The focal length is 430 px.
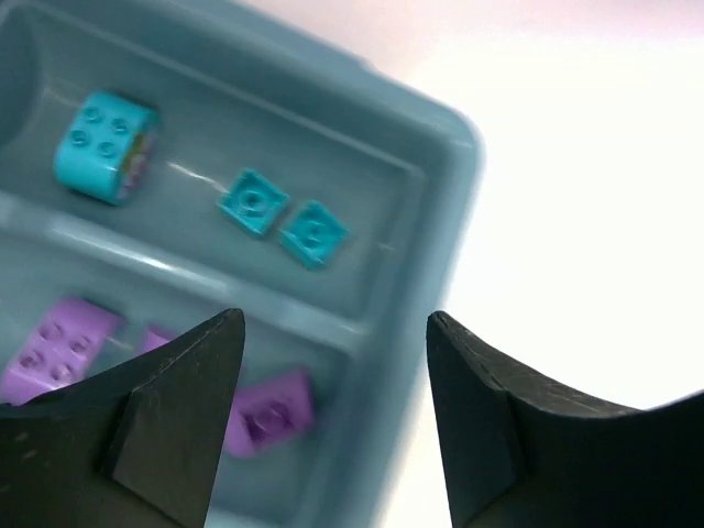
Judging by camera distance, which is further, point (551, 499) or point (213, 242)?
point (213, 242)

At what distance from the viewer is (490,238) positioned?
33.2 cm

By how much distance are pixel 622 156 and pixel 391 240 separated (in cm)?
24.3

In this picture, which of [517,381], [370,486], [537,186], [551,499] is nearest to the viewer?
[551,499]

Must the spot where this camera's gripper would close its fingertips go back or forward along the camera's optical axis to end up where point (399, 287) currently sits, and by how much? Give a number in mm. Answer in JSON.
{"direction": "forward", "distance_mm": 88}

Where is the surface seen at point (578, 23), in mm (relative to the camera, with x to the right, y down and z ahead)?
(202, -217, 373)

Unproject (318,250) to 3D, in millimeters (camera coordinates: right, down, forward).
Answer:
(-19, -13, 278)

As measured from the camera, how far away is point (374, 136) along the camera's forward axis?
0.822 feet

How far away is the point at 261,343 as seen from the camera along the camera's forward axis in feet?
0.889

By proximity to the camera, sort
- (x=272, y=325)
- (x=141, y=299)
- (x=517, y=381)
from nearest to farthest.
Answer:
(x=517, y=381)
(x=272, y=325)
(x=141, y=299)

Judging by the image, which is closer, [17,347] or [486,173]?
[17,347]

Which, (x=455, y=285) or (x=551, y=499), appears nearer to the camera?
(x=551, y=499)

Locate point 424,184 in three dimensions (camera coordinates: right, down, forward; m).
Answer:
(0.046, -0.052, 0.258)

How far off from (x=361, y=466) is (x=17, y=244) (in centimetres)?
22.6

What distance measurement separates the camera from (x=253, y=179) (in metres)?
0.274

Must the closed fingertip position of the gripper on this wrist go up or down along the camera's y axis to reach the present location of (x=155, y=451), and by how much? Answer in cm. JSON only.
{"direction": "down", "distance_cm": 1.9}

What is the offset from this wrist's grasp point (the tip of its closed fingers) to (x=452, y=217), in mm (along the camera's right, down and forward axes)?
(60, -45, 76)

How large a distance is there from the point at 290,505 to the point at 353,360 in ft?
0.302

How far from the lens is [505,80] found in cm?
35.1

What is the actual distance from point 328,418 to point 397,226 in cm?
12.5

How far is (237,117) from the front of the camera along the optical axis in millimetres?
271

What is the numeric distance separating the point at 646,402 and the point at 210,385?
1.216 feet

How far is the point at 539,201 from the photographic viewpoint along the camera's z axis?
34.5 centimetres

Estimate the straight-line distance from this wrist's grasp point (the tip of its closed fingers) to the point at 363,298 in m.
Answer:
0.126

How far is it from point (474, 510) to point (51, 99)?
31.5 cm

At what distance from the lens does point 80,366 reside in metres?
0.222

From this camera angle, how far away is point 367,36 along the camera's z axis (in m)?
0.329
